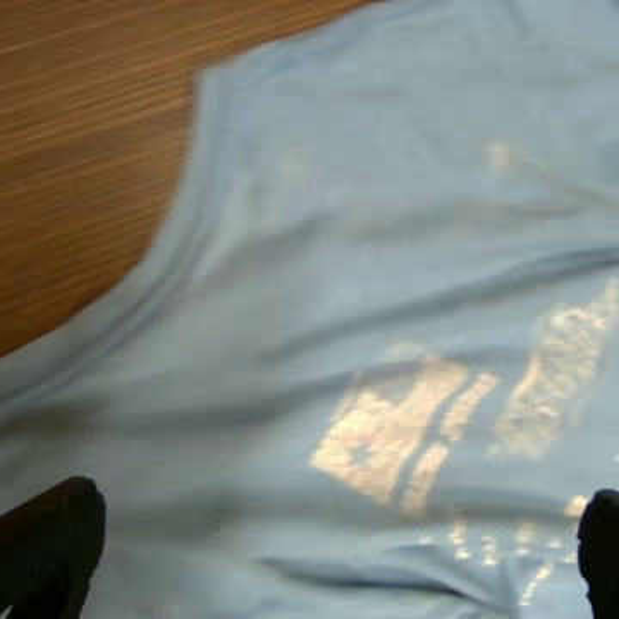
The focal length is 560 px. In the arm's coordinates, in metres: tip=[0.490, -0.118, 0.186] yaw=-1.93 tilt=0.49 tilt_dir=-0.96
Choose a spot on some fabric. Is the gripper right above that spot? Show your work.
Fabric: at (449, 324)
Where the gripper would land: (232, 357)
Offset right in the image ≈ 0.118 m
Offset up in the image ≈ 0.015 m
Image right, in the arm's axes = (cos(yaw), sin(yaw)) = (cos(-1.93), sin(-1.93)) = (-0.352, -0.936)
Image up, in the arm's axes = (-sin(yaw), cos(yaw)) = (0.936, -0.352)
Move = offset right × image right + offset up × image up = 0.118 × (-0.352, -0.936) + 0.015 × (0.936, -0.352) = (-0.027, -0.116) m
New position = tip + move = (0.490, -0.118) + (-0.027, -0.116) = (0.463, -0.234) m
Length of the move = √((-0.027)² + (-0.116)²) = 0.119 m
Lined up (within 0.02 m)? 0.119 ≥ 0.02, so no
